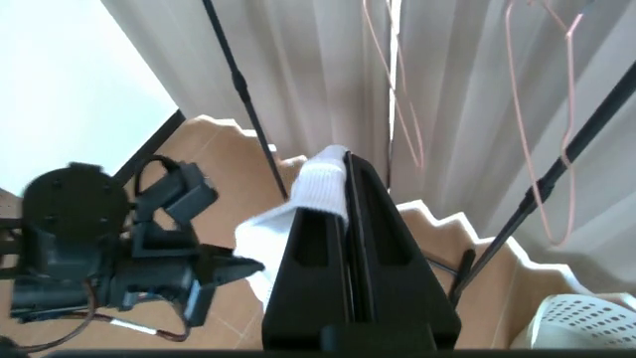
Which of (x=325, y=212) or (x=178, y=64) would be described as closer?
(x=325, y=212)

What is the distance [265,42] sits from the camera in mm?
1023

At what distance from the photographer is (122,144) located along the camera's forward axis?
1.761 metres

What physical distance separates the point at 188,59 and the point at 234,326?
1.181 m

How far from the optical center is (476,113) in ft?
2.714

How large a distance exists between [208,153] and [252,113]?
3.327ft

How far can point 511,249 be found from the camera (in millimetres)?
1333

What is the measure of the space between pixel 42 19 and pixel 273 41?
1.021 metres

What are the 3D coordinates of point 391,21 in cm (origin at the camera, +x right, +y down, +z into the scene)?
(16.9, -35.5, 72.8)

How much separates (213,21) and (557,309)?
1292 mm

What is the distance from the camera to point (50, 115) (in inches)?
55.40

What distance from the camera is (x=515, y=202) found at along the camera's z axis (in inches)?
39.19

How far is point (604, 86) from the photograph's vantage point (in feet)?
1.982

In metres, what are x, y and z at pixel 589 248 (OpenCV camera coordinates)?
(0.873, 0.224, 1.024)

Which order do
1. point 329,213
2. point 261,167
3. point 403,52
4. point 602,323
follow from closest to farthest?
point 329,213 → point 403,52 → point 602,323 → point 261,167

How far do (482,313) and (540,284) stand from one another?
0.259 metres

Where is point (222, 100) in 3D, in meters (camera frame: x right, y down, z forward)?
(-0.478, -0.392, 1.638)

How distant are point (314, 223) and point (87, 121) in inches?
73.23

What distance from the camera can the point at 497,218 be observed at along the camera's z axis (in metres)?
1.098

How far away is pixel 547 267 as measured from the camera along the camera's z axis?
1.248 meters

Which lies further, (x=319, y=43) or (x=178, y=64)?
(x=178, y=64)

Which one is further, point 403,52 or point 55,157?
point 55,157

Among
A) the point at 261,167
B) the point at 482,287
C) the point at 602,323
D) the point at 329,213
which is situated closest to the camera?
the point at 329,213
